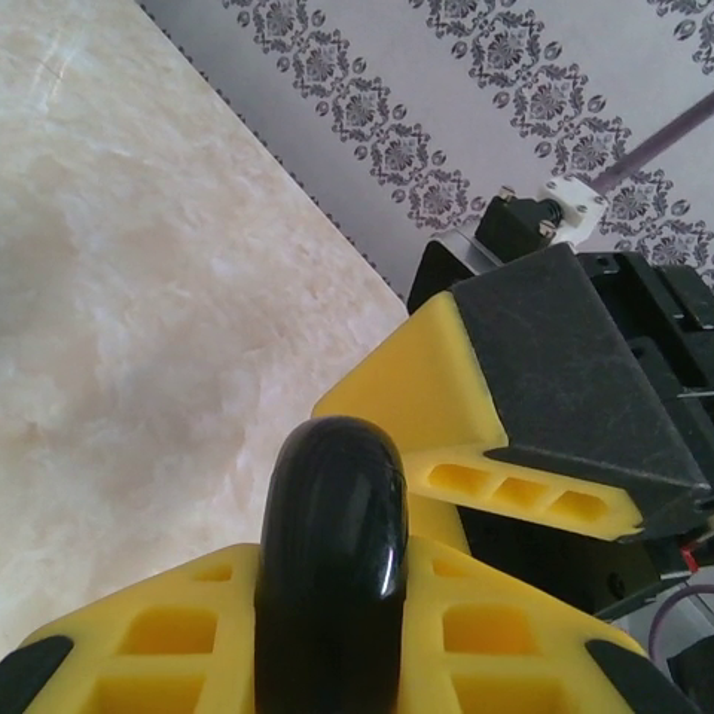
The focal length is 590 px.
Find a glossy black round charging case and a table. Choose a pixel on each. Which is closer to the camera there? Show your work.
Glossy black round charging case: at (332, 551), depth ≈ 7.1 cm
Table: at (34, 298), depth ≈ 30.3 cm
Comparison: 7.1 < 30.3
Closer to the camera: glossy black round charging case
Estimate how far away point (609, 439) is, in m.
0.099
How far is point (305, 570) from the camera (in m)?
0.070
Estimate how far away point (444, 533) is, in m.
0.183
